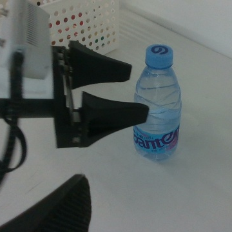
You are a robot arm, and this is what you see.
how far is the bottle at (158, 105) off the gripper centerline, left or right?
12 millimetres left

